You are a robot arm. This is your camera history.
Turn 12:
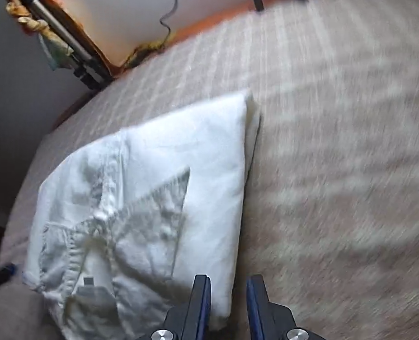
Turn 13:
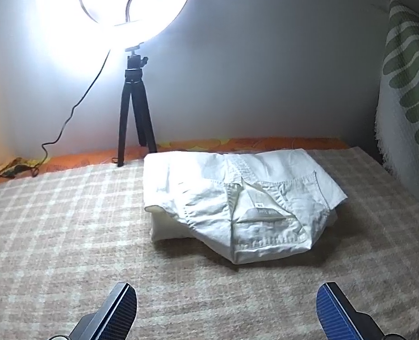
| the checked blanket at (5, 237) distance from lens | 0.336 m. |
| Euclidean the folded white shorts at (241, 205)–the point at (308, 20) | 0.433 m. |
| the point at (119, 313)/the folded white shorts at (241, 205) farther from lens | The folded white shorts at (241, 205). |
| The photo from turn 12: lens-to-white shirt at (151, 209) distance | 0.173 m. |
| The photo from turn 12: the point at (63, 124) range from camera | 0.627 m. |
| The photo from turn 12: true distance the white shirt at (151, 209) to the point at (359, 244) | 0.129 m. |
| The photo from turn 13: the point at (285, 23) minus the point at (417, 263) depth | 0.221 m. |
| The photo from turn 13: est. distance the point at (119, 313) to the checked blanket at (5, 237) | 0.379 m. |
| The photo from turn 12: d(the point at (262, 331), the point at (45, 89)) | 0.787 m. |
